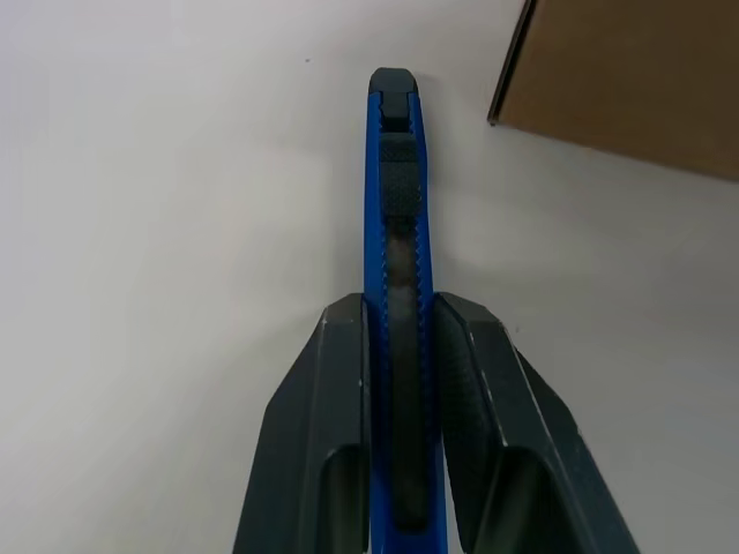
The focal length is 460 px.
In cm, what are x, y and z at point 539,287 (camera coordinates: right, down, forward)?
(4.0, 0.2, 10.6)

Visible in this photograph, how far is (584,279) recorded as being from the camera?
4.30 inches

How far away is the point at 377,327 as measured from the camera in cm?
9.1

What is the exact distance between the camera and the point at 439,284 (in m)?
0.106

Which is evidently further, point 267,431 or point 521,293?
point 521,293

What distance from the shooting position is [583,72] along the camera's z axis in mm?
110

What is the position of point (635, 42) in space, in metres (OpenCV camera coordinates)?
(0.058, -0.051, 0.097)

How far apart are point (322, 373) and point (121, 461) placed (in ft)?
0.193

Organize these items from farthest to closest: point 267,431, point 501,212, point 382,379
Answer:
point 501,212 > point 382,379 > point 267,431

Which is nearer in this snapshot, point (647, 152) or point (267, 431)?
point (267, 431)

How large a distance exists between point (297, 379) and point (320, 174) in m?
0.071

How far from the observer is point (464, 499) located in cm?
6.8

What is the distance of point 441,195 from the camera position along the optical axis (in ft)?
0.389

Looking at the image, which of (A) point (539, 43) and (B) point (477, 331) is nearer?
(B) point (477, 331)

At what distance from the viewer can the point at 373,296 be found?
0.314ft

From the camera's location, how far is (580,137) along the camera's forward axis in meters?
0.128

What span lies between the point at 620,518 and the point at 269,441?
0.044 metres

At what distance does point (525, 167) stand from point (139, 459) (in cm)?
11.7

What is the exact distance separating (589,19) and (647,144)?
0.044m

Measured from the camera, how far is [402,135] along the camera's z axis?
112mm

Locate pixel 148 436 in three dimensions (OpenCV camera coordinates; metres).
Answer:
(-0.047, 0.034, 0.097)

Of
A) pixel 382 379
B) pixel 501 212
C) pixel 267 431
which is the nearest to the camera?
pixel 267 431

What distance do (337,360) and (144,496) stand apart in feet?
0.187
